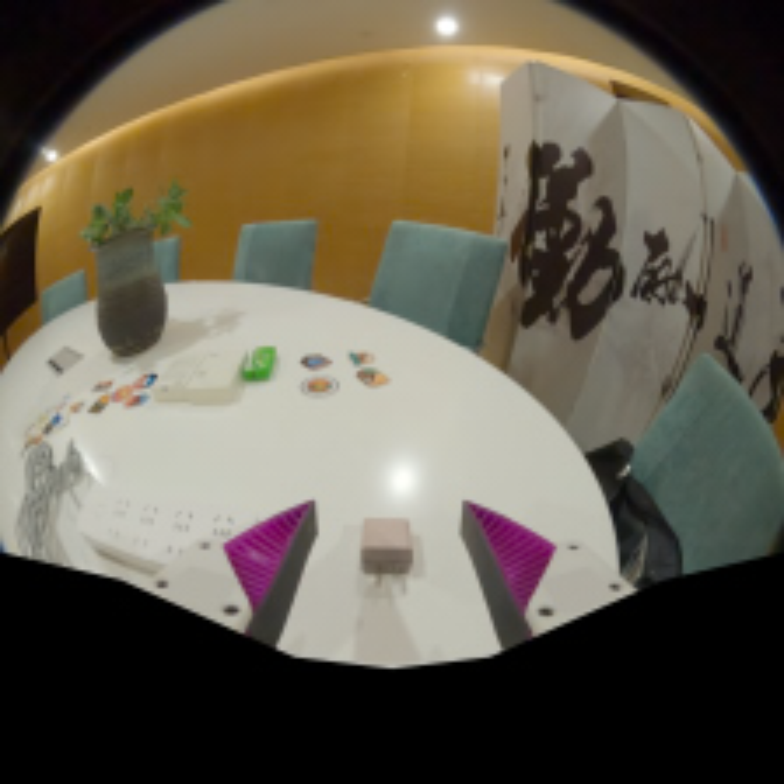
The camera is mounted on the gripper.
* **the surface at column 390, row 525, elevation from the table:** 2.8 centimetres
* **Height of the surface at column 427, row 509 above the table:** 0.0 centimetres
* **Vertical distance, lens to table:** 25.0 centimetres
